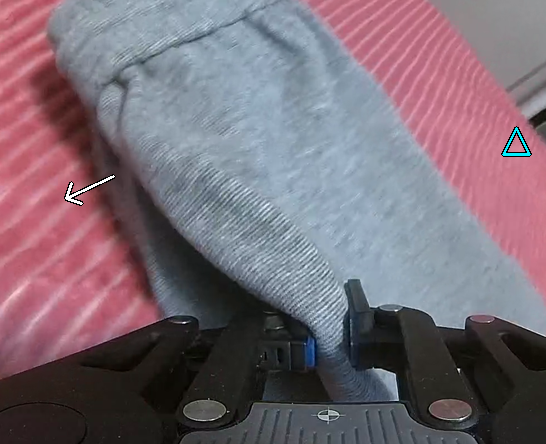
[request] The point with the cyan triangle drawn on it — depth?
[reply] about 17.5 in
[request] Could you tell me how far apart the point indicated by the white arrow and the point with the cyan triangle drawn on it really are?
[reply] about 19.2 in
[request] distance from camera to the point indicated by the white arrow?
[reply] about 6.4 in
